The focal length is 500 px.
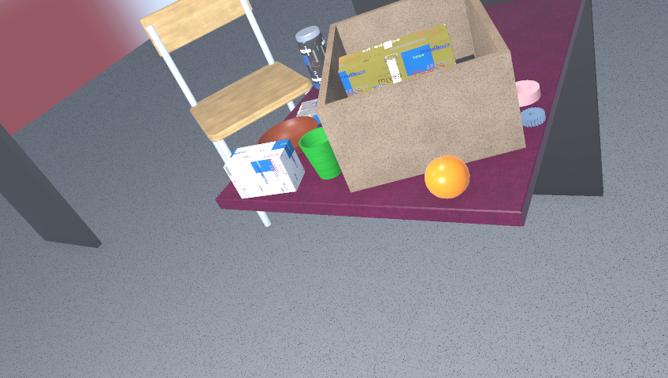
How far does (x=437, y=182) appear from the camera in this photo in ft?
2.468

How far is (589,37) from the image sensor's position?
127.5cm

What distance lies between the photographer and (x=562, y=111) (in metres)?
1.439

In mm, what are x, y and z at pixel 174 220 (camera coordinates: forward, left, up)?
(2380, 753, -147)

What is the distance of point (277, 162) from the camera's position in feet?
3.014

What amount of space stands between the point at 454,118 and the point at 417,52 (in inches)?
5.99

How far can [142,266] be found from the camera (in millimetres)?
2167

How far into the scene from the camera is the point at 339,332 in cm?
151.2

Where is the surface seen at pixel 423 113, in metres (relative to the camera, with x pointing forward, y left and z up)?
(0.790, -0.140, 0.118)

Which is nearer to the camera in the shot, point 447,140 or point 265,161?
point 447,140

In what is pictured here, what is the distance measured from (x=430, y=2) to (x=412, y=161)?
41.6 cm

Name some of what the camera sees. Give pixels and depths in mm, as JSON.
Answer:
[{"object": "gear", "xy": [532, 116], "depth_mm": 852}, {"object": "cup", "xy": [320, 153], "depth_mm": 906}, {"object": "box", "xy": [265, 169], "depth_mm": 937}]

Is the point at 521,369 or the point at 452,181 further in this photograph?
the point at 521,369

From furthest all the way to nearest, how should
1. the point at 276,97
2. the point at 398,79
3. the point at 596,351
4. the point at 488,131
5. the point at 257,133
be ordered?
the point at 257,133 → the point at 276,97 → the point at 596,351 → the point at 398,79 → the point at 488,131

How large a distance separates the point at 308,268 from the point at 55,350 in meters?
1.039

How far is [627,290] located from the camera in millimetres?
1291

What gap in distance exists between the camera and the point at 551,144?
1524 millimetres

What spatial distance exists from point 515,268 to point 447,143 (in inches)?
31.26
